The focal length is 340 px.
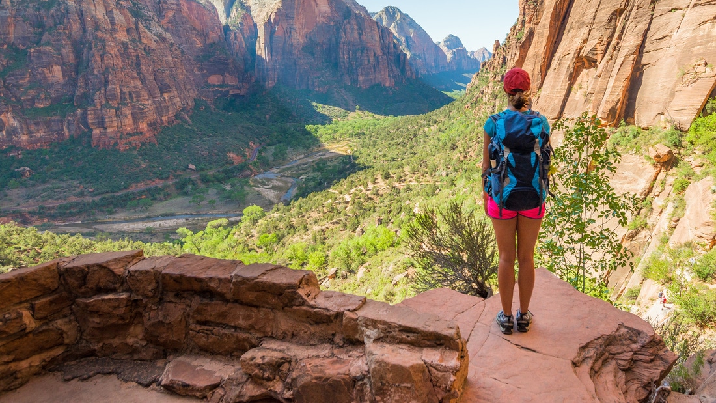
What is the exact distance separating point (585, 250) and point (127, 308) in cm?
1056

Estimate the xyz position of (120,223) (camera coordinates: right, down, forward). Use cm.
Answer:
(-2676, 249, 3797)

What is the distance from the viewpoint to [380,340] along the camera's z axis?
2561mm

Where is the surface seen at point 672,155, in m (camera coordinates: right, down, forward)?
(8.83, -1.28, 9.47)

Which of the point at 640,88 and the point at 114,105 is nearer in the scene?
the point at 640,88

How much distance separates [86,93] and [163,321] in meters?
61.5

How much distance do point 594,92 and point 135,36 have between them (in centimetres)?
6658

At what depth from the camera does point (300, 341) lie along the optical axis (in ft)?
9.79

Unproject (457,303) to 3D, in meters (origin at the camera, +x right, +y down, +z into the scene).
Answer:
(1.13, 1.17, 3.85)

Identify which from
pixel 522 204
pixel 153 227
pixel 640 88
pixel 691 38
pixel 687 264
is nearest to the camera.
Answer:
pixel 522 204

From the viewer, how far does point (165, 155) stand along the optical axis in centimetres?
5147

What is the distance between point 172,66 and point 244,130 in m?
16.9

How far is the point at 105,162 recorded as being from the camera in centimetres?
4650

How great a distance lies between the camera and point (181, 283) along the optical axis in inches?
132

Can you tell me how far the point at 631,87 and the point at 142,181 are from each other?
51.1 meters

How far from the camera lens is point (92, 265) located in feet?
11.5

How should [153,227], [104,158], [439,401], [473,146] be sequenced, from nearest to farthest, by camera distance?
[439,401] < [473,146] < [153,227] < [104,158]

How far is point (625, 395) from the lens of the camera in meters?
2.58

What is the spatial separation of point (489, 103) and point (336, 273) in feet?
73.1

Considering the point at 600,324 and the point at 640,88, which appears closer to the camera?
the point at 600,324

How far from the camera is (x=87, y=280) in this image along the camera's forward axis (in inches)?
138

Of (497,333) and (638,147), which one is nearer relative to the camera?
(497,333)

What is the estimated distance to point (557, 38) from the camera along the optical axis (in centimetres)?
1861
